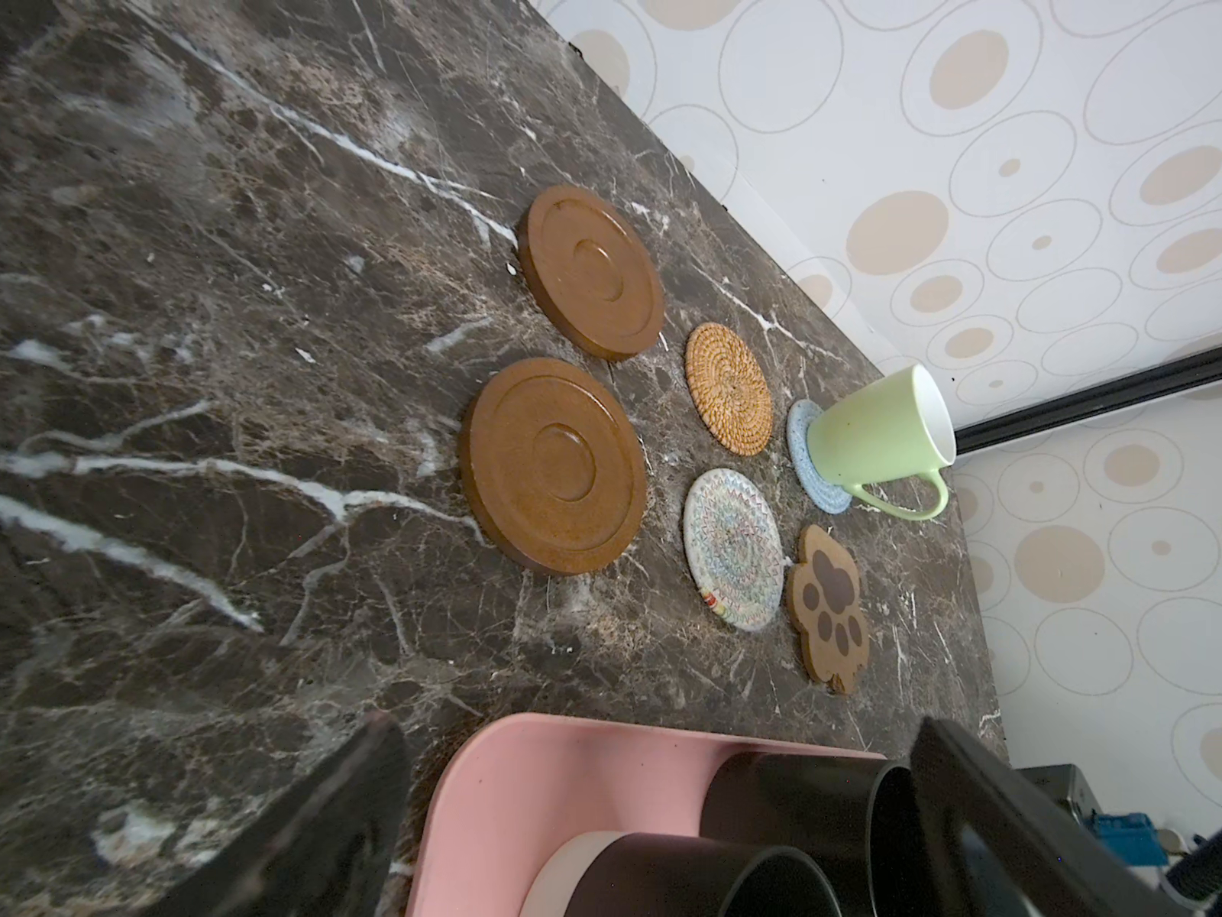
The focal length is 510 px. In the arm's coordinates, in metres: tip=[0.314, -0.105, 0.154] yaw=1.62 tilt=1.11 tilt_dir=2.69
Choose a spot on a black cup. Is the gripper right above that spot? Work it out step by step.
Black cup: at (655, 873)
Going straight down, the gripper lands at: (377, 738)
Error right in the image ~ 0.075 m
Error up in the image ~ -0.039 m
Image right, in the arm's axes = (cos(yaw), sin(yaw)) = (cos(1.62), sin(1.62)) = (-0.049, 0.999)
Image up, in the arm's axes = (-sin(yaw), cos(yaw)) = (-0.999, -0.049)
Move = error right * image right + error up * image up = 0.075 * (-0.049, 0.999) + (-0.039) * (-0.999, -0.049) = (0.035, 0.077) m
New position = tip + move = (0.314, -0.105) + (0.035, 0.077) = (0.349, -0.028) m
Distance to move = sqrt(0.035**2 + 0.077**2) = 0.085 m
Lined up (within 0.02 m)? 0.085 >= 0.02, so no
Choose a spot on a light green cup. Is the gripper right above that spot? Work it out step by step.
Light green cup: at (884, 434)
Going straight down, the gripper lands at: (377, 738)
Error right in the image ~ 0.313 m
Error up in the image ~ 0.198 m
Image right, in the arm's axes = (cos(yaw), sin(yaw)) = (cos(1.62), sin(1.62)) = (-0.049, 0.999)
Image up, in the arm's axes = (-sin(yaw), cos(yaw)) = (-0.999, -0.049)
Move = error right * image right + error up * image up = 0.313 * (-0.049, 0.999) + 0.198 * (-0.999, -0.049) = (-0.213, 0.303) m
New position = tip + move = (0.314, -0.105) + (-0.213, 0.303) = (0.101, 0.198) m
Distance to move = sqrt((-0.213)**2 + 0.303**2) = 0.370 m
Lined up (within 0.02 m)? 0.370 >= 0.02, so no
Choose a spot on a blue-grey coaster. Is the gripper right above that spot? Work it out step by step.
Blue-grey coaster: at (823, 491)
Going straight down, the gripper lands at: (377, 738)
Error right in the image ~ 0.343 m
Error up in the image ~ 0.181 m
Image right, in the arm's axes = (cos(yaw), sin(yaw)) = (cos(1.62), sin(1.62)) = (-0.049, 0.999)
Image up, in the arm's axes = (-sin(yaw), cos(yaw)) = (-0.999, -0.049)
Move = error right * image right + error up * image up = 0.343 * (-0.049, 0.999) + 0.181 * (-0.999, -0.049) = (-0.198, 0.334) m
New position = tip + move = (0.314, -0.105) + (-0.198, 0.334) = (0.116, 0.229) m
Distance to move = sqrt((-0.198)**2 + 0.334**2) = 0.388 m
Lined up (within 0.02 m)? 0.388 >= 0.02, so no
